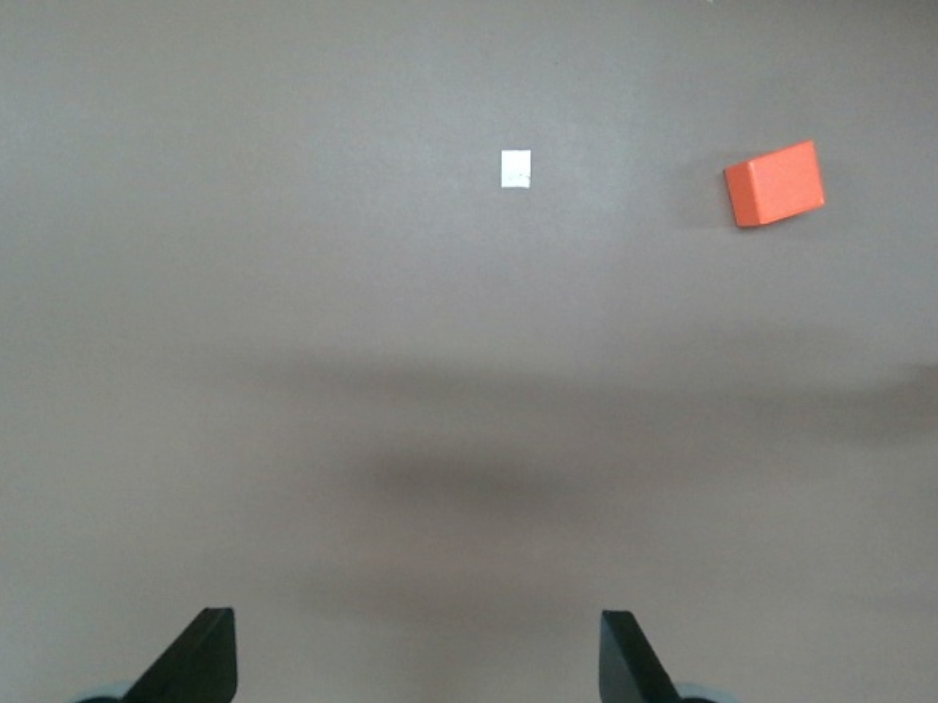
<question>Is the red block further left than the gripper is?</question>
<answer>No</answer>
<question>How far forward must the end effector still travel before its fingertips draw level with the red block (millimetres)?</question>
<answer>316 millimetres</answer>
